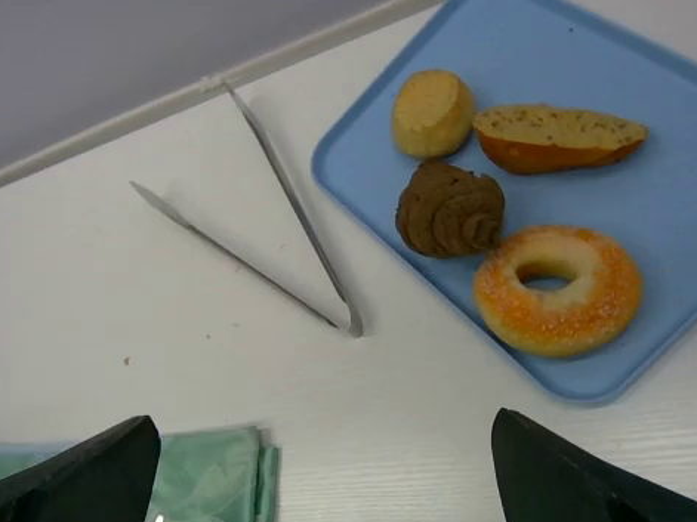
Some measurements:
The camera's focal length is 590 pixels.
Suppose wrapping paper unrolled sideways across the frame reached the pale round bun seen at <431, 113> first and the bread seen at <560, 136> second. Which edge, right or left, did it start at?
Left.
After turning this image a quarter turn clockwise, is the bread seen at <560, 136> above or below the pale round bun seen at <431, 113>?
Below.
